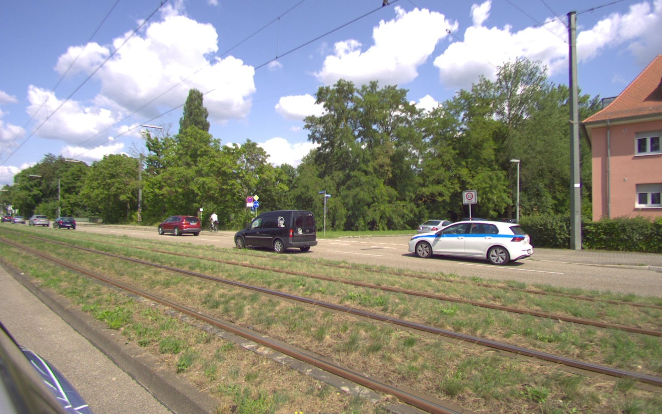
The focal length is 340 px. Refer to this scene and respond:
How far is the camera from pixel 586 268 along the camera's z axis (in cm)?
1033

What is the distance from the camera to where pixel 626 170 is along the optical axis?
19.5 metres

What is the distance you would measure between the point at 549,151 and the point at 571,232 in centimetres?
3337

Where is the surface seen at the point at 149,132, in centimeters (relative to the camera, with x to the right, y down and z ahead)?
(-2393, -971, 4672)

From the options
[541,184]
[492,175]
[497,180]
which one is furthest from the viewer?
[541,184]

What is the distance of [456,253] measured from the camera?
40.1 ft

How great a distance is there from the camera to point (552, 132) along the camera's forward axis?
4554 cm

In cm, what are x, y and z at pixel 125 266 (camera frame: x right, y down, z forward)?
(-481, 142, 824)

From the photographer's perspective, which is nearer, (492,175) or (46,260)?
(46,260)

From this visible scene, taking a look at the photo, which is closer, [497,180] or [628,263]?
[628,263]

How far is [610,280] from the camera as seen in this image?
793 cm

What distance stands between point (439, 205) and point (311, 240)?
37343 mm

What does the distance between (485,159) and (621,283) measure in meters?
44.6

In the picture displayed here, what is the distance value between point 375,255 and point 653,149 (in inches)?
704

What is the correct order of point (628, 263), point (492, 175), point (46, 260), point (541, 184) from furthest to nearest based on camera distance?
point (541, 184)
point (492, 175)
point (628, 263)
point (46, 260)

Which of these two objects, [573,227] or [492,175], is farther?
[492,175]

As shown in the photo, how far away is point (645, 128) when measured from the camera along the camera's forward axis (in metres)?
19.0

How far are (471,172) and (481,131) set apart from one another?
16.1ft

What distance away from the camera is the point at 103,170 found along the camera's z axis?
51.0 metres

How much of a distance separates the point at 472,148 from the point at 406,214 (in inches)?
502

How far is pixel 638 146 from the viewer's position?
19457mm

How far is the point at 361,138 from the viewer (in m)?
40.1

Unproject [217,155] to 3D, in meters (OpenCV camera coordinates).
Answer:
(-11.26, -5.11, 35.67)
